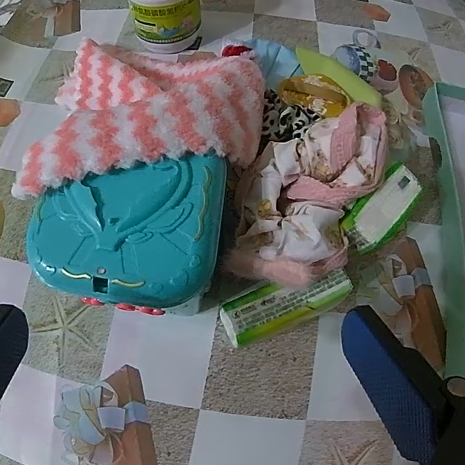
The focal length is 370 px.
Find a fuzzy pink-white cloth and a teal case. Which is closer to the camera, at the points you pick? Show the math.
Fuzzy pink-white cloth: at (136, 107), depth ~ 16.8 cm
Teal case: at (132, 235), depth ~ 14.6 cm
Compare the depths: 14.6 < 16.8
Closer to the camera: teal case
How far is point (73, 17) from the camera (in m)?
0.344
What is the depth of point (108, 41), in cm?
32.6
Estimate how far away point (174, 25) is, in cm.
27.8
